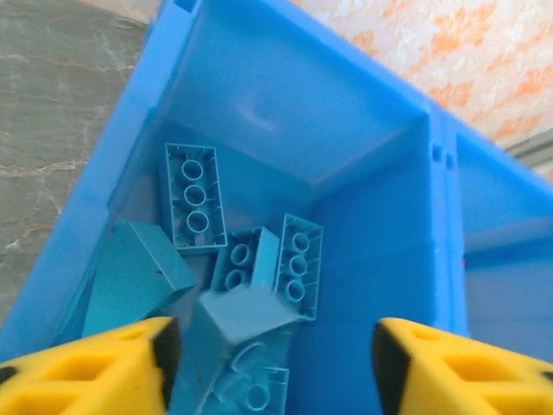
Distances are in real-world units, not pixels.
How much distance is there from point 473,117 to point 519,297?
0.24 meters

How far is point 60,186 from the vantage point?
189 mm

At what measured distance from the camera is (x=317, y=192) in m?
0.26

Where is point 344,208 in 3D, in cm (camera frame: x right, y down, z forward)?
(4.9, 0.0, 23.4)

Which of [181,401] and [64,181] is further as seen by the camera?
[64,181]

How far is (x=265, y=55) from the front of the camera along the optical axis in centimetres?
17.6

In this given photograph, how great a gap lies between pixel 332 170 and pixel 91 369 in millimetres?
203

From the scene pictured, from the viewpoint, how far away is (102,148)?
10.7cm

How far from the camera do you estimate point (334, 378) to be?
0.19 meters

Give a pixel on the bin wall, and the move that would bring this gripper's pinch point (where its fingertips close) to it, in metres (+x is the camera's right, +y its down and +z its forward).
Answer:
(259,95), offset (-0.009, -0.101, 0.105)

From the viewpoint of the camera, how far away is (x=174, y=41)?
0.13 m

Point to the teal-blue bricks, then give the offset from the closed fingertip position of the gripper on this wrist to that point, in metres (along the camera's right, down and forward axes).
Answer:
(251,259), offset (-0.014, -0.004, 0.112)

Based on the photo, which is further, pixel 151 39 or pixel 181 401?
pixel 181 401

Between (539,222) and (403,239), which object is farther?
(539,222)

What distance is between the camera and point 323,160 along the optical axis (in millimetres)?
240

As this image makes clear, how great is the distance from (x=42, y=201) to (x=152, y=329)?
0.14 metres

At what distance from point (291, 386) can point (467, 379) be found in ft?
0.54

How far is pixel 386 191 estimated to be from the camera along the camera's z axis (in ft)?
0.67

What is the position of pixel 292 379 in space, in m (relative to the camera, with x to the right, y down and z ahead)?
(0.013, 0.108, 0.214)
